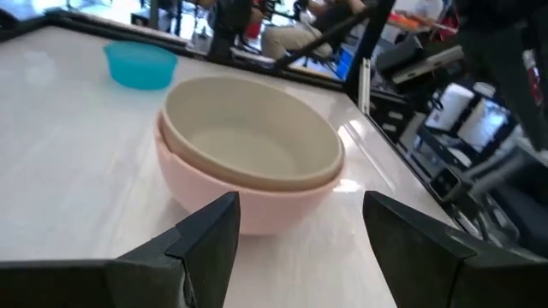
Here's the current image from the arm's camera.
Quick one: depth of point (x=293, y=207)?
It's about 21.3 cm away.
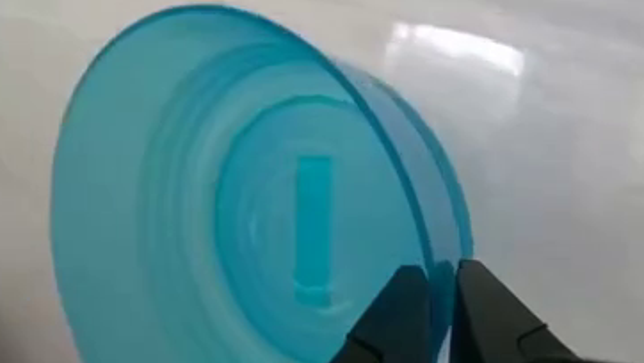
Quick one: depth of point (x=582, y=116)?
It's about 18.0 cm away.
